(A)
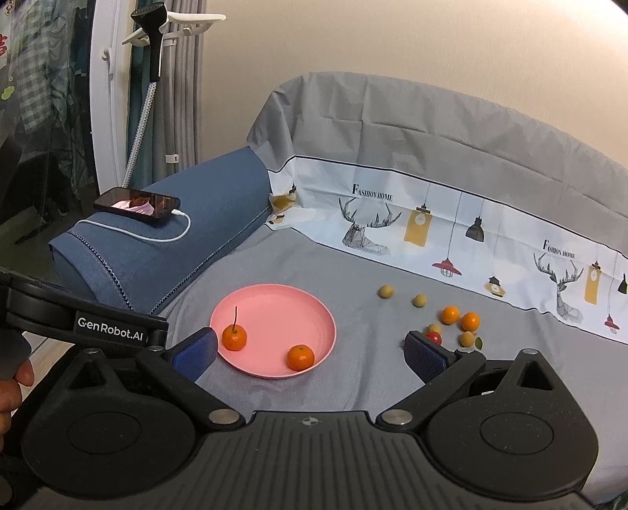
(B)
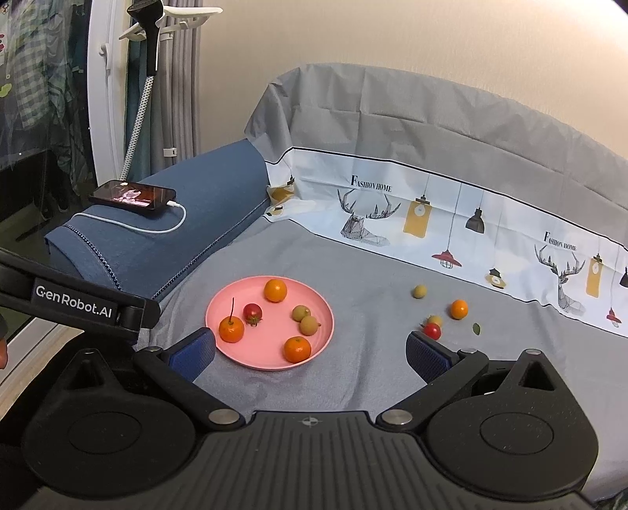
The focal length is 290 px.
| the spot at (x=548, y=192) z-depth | 63.2 cm |
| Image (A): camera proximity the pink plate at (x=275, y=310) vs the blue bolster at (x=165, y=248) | the blue bolster |
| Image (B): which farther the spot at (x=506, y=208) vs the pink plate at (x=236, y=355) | the spot at (x=506, y=208) |
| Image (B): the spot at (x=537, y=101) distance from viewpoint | 60.5 cm |
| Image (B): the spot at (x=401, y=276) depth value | 61.5 cm |
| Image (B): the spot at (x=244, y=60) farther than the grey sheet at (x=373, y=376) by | 49.8 cm |
